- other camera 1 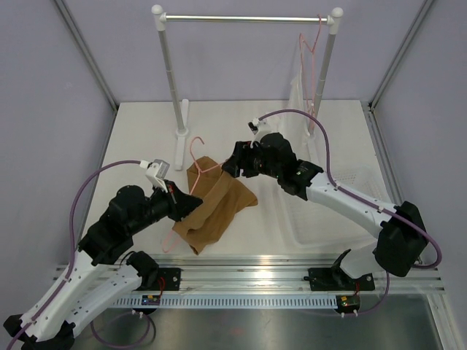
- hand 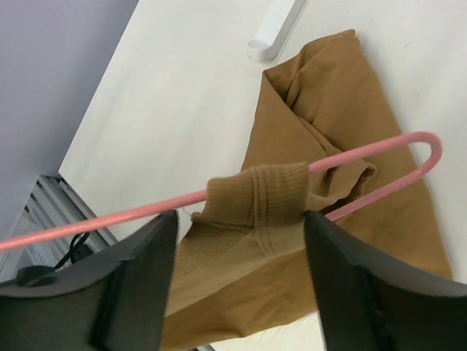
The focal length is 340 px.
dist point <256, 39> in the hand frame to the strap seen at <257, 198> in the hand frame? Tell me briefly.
Roughly 32.4 centimeters in a straight line.
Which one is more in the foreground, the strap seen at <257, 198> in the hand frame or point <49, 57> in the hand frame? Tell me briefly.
It's the strap seen at <257, 198> in the hand frame.
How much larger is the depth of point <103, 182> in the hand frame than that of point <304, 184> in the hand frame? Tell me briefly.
Point <103, 182> in the hand frame sits 42.6 centimeters further back.
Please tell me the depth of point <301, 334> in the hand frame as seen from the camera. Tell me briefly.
About 33.9 centimeters.
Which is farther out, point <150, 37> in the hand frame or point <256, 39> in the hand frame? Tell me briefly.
My answer is point <150, 37> in the hand frame.
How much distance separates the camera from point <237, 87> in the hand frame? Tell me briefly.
43.9 centimeters, roughly.
